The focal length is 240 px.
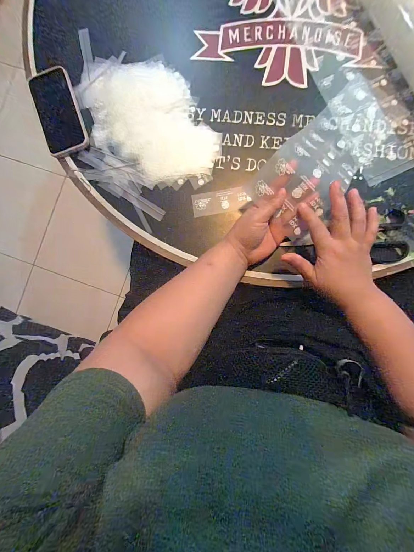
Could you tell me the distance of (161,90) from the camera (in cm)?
41.1

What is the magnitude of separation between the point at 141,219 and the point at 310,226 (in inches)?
10.59

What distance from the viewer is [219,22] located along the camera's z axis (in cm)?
41.5

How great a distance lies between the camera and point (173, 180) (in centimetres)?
40.9

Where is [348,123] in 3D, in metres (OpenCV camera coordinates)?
(0.231, -0.250, 0.391)

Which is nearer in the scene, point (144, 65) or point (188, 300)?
point (188, 300)

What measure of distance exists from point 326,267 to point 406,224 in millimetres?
177

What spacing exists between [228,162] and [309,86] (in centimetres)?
18.3

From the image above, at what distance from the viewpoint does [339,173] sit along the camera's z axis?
1.164 ft

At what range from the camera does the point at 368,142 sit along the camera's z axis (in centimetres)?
38.6

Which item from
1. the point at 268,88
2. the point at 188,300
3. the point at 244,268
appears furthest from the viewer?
the point at 268,88

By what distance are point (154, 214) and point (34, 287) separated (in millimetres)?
911

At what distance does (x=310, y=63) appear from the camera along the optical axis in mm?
399

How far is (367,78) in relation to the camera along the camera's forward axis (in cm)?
39.1

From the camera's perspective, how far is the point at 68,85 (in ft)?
1.378

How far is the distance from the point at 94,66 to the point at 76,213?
0.828m

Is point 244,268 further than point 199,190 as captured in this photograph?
No

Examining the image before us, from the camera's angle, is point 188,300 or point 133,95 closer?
point 188,300

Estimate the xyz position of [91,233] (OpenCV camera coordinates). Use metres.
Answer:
(-0.597, -0.220, 1.241)

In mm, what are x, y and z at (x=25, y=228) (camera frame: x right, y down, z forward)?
(-871, -227, 1149)

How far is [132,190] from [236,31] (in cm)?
32.7

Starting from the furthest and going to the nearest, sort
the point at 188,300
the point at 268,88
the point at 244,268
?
the point at 268,88 → the point at 244,268 → the point at 188,300

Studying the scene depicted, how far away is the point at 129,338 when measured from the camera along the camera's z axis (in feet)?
0.940
